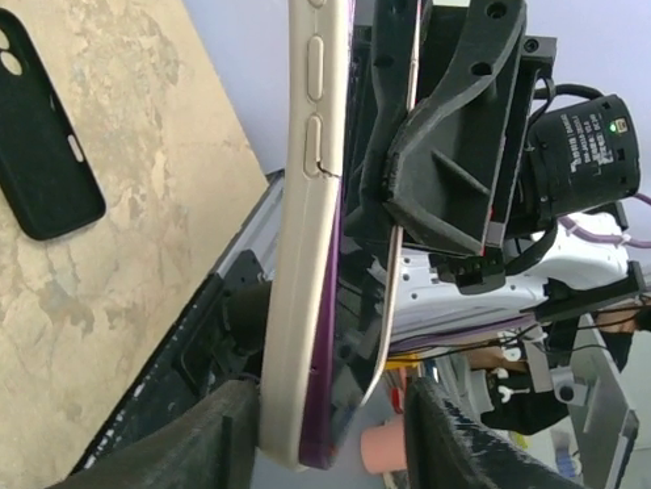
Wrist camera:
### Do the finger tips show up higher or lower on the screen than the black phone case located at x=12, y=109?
lower

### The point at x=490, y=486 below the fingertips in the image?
yes

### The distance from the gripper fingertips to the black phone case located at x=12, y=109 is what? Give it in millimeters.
about 349 mm

